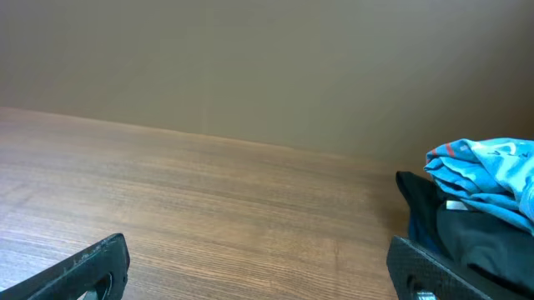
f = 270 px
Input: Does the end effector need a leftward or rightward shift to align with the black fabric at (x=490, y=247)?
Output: right
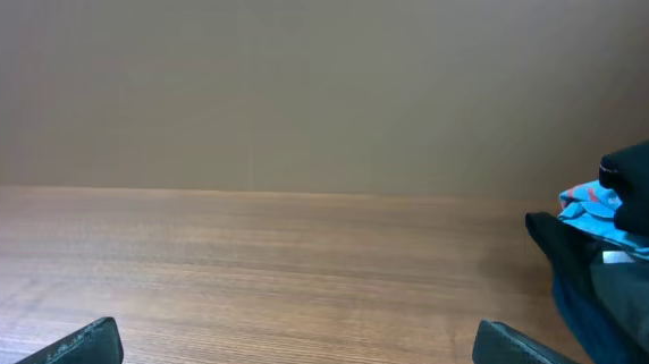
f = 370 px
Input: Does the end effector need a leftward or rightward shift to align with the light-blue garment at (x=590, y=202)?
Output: right
